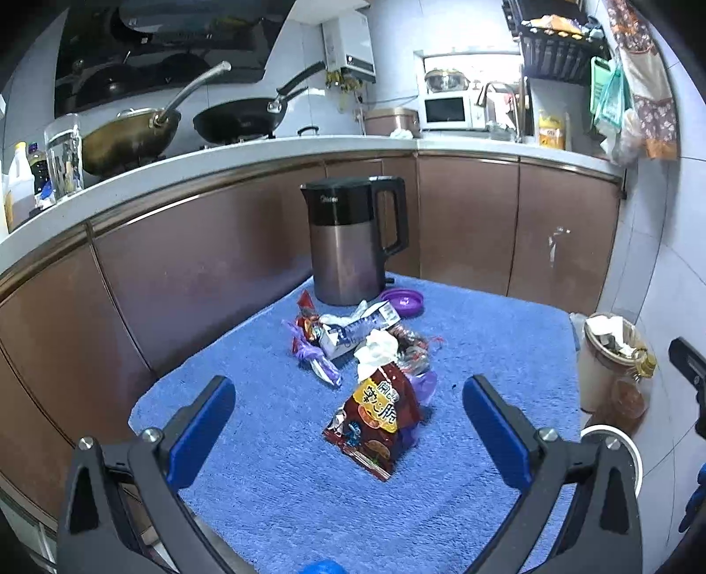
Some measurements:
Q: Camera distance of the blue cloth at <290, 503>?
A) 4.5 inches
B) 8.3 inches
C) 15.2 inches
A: B) 8.3 inches
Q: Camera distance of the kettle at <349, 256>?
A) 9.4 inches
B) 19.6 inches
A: B) 19.6 inches
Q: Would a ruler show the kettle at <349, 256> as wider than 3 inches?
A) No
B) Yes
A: B) Yes
